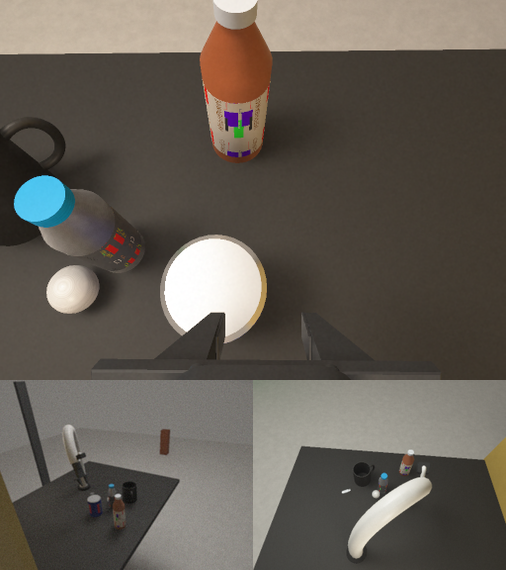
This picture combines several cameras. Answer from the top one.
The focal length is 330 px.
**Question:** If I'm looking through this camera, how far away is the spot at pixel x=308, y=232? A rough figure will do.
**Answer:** From the viewpoint of this photo, the spot at pixel x=308, y=232 is 36cm away.

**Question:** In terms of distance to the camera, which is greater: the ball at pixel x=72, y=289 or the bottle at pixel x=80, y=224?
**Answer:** Of the ball at pixel x=72, y=289 and the bottle at pixel x=80, y=224, the one sitting further away is the ball.

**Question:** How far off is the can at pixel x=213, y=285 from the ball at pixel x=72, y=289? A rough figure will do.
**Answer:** The distance of the ball at pixel x=72, y=289 from the can at pixel x=213, y=285 is about 14cm.

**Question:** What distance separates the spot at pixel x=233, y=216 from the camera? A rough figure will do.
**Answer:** The depth of the spot at pixel x=233, y=216 is 36cm.

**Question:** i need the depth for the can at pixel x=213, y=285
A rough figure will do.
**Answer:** Relative to the camera, the can at pixel x=213, y=285 sits at a depth of 23cm.

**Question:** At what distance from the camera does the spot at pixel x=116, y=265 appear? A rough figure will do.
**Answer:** Measured from the camera, the spot at pixel x=116, y=265 is 31cm away.

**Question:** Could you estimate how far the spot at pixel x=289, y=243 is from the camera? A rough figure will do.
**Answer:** Seen from the camera, the spot at pixel x=289, y=243 lies at a depth of 35cm.

